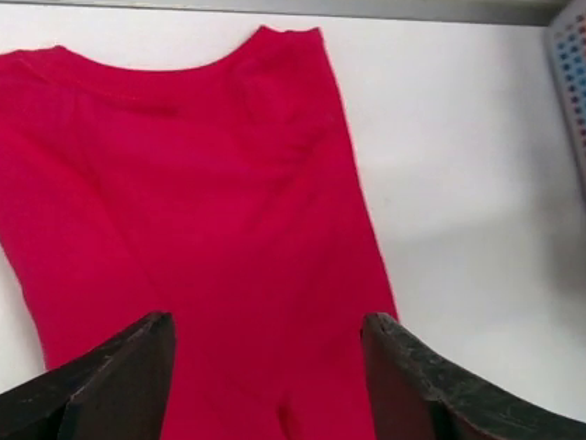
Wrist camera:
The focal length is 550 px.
Will the fingertips stop short of the crimson cloth seen at (159, 159) if the gripper is pushed forward 400 millimetres? (yes/no)
Answer:
No.
The crimson cloth seen at (159, 159) left of gripper? (yes/no)
Answer:
Yes.
